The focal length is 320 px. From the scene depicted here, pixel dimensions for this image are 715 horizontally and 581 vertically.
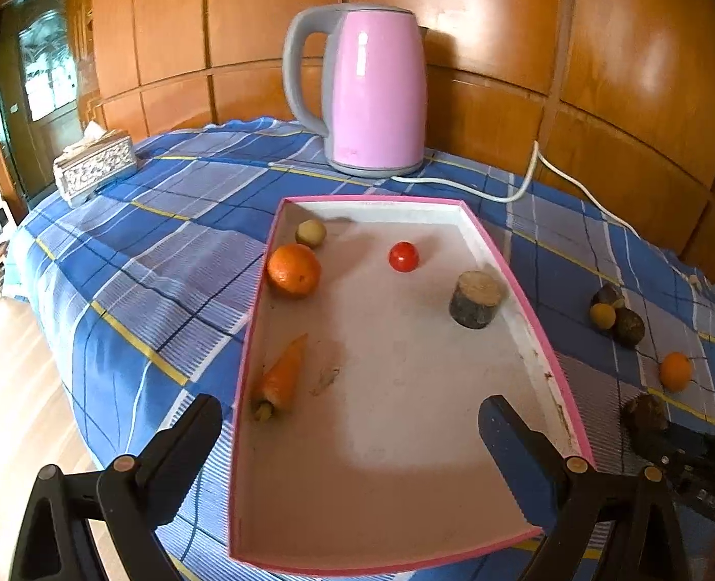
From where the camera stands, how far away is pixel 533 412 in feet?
0.561

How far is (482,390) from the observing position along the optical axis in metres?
0.185

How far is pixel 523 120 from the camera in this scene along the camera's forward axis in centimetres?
42.5

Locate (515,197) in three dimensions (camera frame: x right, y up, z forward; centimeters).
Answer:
(21.1, 12.5, 37.0)

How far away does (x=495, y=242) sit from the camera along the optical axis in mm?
313

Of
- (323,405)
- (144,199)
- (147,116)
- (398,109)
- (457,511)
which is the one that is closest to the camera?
(457,511)

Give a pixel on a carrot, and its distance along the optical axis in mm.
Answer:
(283, 375), 168 mm

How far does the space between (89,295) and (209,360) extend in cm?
18.2

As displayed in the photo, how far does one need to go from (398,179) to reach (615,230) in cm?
35.5

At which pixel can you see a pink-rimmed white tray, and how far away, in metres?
(521,296), 0.212 metres

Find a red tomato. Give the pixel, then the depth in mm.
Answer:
[403,256], 250 mm

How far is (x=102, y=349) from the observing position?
0.646 feet

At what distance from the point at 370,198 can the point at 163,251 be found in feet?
0.730

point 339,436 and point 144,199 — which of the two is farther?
point 144,199

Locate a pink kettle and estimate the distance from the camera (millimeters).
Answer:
(373, 91), 329 millimeters

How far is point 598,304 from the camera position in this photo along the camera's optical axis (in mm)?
235

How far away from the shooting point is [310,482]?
0.459 ft

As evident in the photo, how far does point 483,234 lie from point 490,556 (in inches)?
9.94

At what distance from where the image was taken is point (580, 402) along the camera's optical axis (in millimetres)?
179

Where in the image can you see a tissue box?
[93, 165]

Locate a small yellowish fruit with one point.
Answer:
(311, 233)

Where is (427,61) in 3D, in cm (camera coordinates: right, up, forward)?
(12.3, 39.5, 42.9)

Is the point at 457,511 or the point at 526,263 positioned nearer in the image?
the point at 457,511
